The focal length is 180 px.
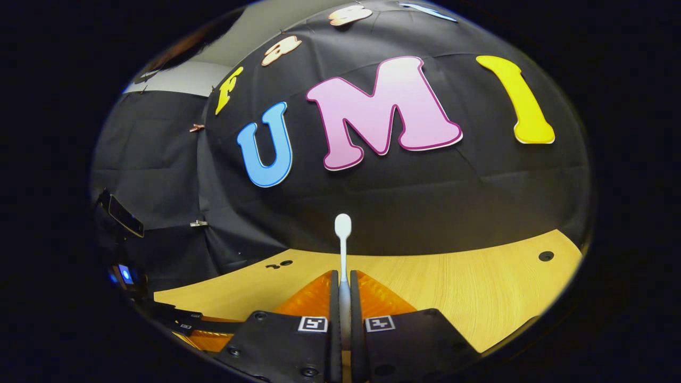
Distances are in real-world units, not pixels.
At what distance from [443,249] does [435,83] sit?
46.9cm

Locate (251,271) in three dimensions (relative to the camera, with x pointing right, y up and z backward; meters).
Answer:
(-0.359, -0.342, -0.557)

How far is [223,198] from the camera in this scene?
802mm

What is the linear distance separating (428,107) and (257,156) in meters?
0.61

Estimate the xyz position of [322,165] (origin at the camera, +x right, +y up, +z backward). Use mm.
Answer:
(-54, 99, -479)

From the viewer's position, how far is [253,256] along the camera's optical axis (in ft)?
2.82

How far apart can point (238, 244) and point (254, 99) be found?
0.87 metres

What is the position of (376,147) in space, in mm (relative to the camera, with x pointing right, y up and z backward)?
(82, 132, -383)

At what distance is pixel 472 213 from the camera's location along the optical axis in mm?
309

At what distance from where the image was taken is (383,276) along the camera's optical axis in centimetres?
37.6

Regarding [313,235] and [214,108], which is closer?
[313,235]

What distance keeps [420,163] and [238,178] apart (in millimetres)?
745

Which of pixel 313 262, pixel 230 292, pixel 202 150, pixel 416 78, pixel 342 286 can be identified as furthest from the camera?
pixel 202 150

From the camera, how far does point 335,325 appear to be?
6.1 cm

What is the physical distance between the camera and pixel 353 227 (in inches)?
19.91

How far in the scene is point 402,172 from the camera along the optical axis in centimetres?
37.3

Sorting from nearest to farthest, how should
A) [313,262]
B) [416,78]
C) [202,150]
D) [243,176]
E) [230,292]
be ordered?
[416,78] < [230,292] < [313,262] < [243,176] < [202,150]

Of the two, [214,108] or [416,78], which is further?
[214,108]

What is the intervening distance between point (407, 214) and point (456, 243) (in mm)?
165

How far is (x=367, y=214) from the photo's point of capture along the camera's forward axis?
1.510 ft

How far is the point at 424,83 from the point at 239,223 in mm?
1027

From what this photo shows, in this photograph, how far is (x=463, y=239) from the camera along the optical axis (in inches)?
13.30

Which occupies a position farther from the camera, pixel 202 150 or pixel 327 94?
pixel 202 150
